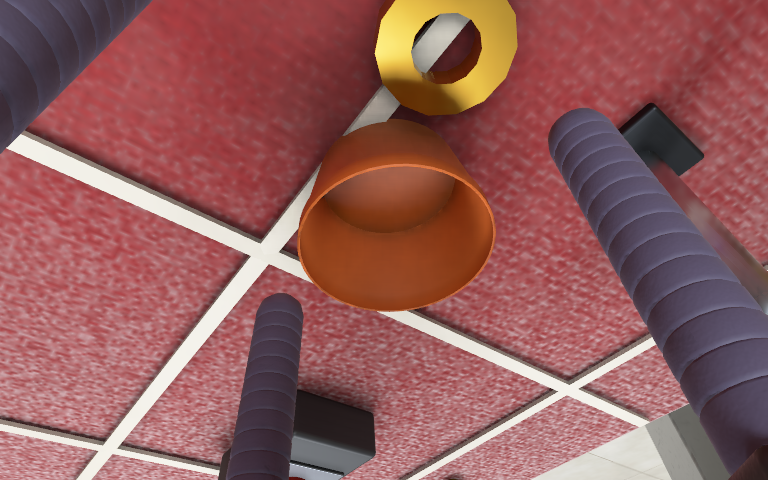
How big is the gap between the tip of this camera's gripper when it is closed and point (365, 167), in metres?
0.026

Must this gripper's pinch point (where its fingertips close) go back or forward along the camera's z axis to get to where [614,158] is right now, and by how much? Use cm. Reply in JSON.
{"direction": "back", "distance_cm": 3.1}

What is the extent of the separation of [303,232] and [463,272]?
0.237 ft

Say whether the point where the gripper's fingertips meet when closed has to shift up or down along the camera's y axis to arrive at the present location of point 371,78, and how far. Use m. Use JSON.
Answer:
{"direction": "up", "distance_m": 0.040}

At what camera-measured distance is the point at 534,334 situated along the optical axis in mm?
312

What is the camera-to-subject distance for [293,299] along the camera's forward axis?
17.1cm

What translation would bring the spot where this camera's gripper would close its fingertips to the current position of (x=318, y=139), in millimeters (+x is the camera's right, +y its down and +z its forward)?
(-15, -20, 68)

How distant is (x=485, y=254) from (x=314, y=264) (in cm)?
7.2

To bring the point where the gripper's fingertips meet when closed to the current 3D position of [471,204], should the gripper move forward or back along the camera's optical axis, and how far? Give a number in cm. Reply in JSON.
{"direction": "forward", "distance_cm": 6.8}

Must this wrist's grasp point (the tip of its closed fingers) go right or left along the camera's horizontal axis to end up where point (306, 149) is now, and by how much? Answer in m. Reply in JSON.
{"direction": "left", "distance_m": 0.021}

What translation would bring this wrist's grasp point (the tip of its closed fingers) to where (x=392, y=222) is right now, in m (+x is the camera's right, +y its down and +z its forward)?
(0.017, 0.015, 0.099)

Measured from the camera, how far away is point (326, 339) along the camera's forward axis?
30.1 cm

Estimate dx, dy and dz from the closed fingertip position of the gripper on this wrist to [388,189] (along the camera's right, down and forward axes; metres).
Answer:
(0.015, 0.000, 0.085)

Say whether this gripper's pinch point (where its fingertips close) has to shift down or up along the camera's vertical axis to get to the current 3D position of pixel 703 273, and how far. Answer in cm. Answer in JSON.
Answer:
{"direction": "down", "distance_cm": 3.0}

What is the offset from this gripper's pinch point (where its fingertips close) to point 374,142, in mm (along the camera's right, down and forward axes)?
(9, -13, 41)

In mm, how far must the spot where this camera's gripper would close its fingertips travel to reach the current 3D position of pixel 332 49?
65

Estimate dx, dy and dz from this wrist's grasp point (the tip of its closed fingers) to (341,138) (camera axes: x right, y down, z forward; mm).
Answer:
(-5, -19, 62)

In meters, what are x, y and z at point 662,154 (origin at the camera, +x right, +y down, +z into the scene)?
(0.127, -0.039, 0.216)

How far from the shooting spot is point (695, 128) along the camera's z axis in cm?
21.5

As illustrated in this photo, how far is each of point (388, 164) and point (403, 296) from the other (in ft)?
0.252
